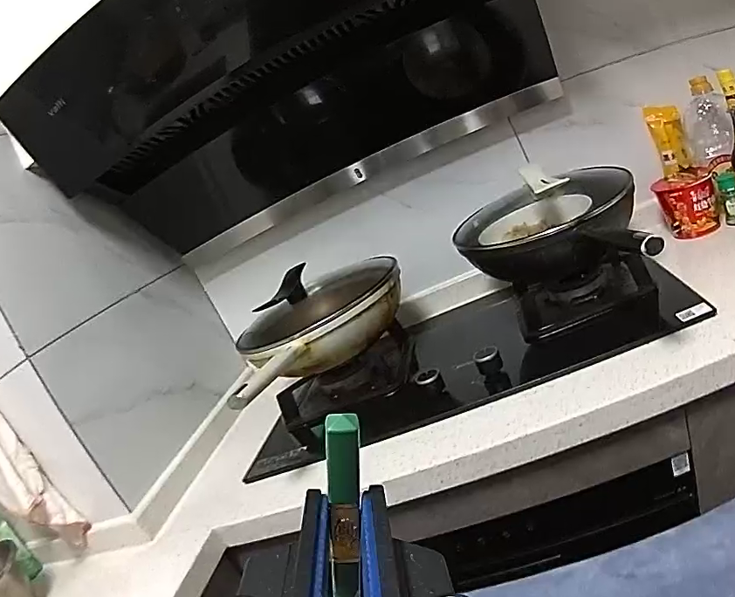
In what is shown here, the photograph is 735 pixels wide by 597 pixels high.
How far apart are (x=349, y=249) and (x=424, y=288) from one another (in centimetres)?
18.4

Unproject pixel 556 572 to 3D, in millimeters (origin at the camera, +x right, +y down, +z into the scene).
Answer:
(184, 255, 445)

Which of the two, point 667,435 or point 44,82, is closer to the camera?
point 667,435

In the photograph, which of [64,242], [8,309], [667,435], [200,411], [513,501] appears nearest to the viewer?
[667,435]

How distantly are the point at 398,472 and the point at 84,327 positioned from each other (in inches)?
23.09

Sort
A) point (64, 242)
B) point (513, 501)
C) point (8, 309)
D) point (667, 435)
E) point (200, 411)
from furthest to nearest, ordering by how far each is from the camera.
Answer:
1. point (200, 411)
2. point (64, 242)
3. point (8, 309)
4. point (513, 501)
5. point (667, 435)

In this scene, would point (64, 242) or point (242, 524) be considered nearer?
point (242, 524)

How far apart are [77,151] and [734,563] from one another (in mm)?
1072

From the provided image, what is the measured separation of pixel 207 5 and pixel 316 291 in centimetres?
51.0

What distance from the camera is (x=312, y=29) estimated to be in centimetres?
74.3

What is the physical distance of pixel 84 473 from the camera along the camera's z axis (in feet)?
2.451

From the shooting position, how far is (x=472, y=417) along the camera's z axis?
27.17 inches

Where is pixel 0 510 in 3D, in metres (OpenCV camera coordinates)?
(-0.715, 0.387, 0.813)

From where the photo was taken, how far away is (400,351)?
0.989 meters

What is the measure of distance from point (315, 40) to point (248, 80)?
0.132 metres

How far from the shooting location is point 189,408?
102.2 centimetres

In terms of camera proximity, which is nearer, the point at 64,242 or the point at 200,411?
the point at 64,242

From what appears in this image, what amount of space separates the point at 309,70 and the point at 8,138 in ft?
1.859

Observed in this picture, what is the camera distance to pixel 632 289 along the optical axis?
777 millimetres

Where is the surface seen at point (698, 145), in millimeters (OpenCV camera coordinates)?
(671, -335, 926)

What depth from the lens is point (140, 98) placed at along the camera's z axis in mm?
787

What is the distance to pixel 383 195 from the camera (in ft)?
3.728

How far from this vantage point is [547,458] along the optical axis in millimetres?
616
